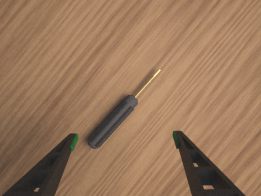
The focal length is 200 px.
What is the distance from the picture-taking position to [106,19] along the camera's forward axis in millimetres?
218

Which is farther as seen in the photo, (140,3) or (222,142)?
(222,142)

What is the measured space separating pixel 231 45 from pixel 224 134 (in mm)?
108

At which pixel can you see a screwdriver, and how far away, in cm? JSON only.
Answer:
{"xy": [116, 117], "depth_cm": 21.7}

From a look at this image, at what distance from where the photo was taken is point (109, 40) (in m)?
0.221

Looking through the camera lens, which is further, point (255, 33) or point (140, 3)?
point (255, 33)

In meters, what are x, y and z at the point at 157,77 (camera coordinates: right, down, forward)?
(0.031, -0.024, 0.234)

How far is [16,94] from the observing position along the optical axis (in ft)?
0.698

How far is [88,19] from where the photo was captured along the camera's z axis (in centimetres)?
21.5

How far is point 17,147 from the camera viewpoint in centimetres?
22.0

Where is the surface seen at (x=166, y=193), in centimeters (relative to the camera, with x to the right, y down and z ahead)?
(4.4, 11.8, 25.4)

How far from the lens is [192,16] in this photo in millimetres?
232

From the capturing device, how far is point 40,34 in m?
0.209

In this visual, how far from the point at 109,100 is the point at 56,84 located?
5.9cm

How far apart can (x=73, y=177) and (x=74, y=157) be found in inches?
0.99

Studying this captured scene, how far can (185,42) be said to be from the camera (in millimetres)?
234

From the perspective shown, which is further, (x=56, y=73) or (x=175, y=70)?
(x=175, y=70)

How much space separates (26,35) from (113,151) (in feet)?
0.512
